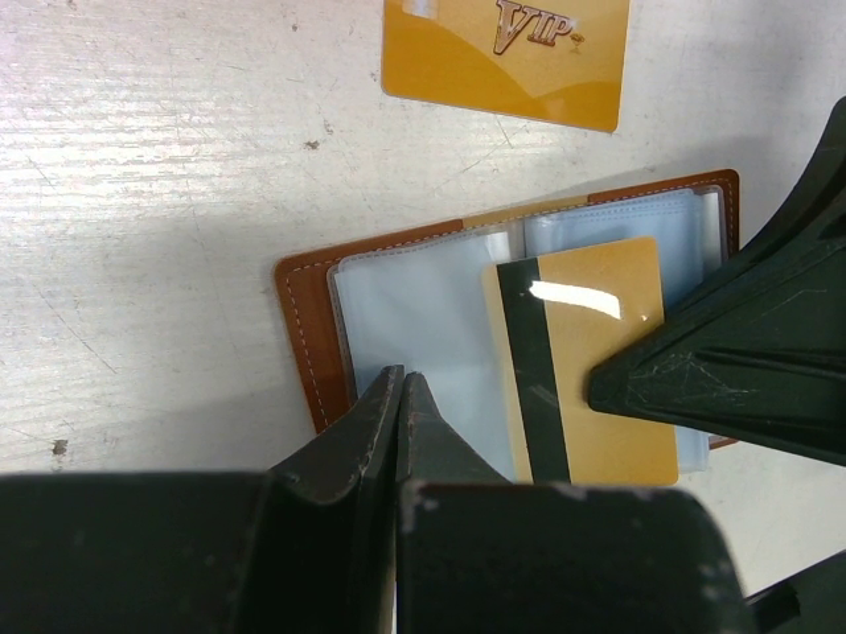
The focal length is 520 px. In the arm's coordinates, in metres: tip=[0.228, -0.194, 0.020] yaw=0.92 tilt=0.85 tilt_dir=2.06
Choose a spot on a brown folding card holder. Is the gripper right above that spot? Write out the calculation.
Brown folding card holder: at (300, 274)
Going straight down, the gripper lands at: (391, 375)
Gap right in the picture ≈ -0.026 m
Gap up in the picture ≈ 0.031 m
Picture right, in the arm's axes = (cos(yaw), sin(yaw)) = (cos(0.92), sin(0.92)) = (0.606, 0.796)
Picture up, in the arm's axes = (-sin(yaw), cos(yaw)) = (-0.796, 0.606)
Move = gap right · picture right + gap up · picture up = -0.026 · (0.606, 0.796) + 0.031 · (-0.796, 0.606) = (-0.040, -0.002) m
Goal = tip + move = (0.228, -0.194) + (-0.040, -0.002) = (0.188, -0.196) m
Length of the move = √((-0.040)² + (-0.002)²) = 0.040 m
Lined up (within 0.02 m)? 0.040 ≥ 0.02, so no
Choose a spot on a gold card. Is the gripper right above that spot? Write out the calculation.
Gold card: at (542, 60)
Going straight down, the gripper lands at: (391, 375)
Gap right in the picture ≈ 0.049 m
Gap up in the picture ≈ 0.097 m
Picture right, in the arm's axes = (cos(yaw), sin(yaw)) = (cos(0.92), sin(0.92)) = (0.606, 0.796)
Picture up, in the arm's axes = (-sin(yaw), cos(yaw)) = (-0.796, 0.606)
Move = gap right · picture right + gap up · picture up = 0.049 · (0.606, 0.796) + 0.097 · (-0.796, 0.606) = (-0.048, 0.098) m
Goal = tip + move = (0.228, -0.194) + (-0.048, 0.098) = (0.180, -0.096) m
Length of the move = √((-0.048)² + 0.098²) = 0.109 m
Lined up (within 0.02 m)? 0.109 ≥ 0.02, so no
